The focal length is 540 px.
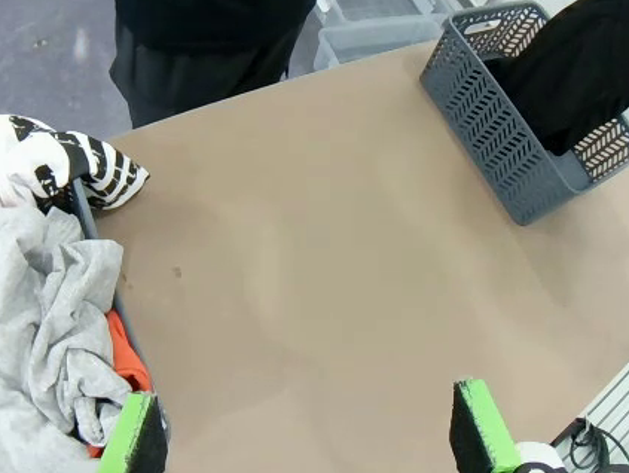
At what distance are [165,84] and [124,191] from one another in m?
0.356

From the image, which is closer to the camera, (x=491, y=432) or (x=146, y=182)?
(x=491, y=432)

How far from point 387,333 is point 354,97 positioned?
1.093 ft

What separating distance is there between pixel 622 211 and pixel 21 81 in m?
1.738

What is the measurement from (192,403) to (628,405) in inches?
30.70

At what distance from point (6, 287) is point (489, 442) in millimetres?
348

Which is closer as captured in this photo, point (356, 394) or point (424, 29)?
point (356, 394)

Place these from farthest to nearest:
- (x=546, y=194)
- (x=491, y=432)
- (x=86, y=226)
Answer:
1. (x=546, y=194)
2. (x=86, y=226)
3. (x=491, y=432)

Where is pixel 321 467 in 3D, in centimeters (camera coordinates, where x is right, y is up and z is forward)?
(0.9, -24.5, 53.4)

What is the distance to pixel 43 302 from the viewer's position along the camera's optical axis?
36.1cm

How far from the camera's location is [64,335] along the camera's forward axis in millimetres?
362

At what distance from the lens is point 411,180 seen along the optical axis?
2.314ft

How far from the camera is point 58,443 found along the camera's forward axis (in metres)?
0.342

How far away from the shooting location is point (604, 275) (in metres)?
0.744

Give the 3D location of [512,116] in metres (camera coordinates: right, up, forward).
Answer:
(0.256, 0.153, 0.650)

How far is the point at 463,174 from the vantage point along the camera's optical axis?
0.734 metres

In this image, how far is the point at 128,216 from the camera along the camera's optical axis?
1.912ft

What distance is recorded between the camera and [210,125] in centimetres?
65.6

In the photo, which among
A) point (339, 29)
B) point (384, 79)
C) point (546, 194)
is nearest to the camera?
point (546, 194)

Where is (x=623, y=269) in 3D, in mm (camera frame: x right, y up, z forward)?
(494, -55, 760)

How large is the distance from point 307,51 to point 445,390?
1.585 metres

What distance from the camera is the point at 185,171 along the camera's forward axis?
0.622 meters
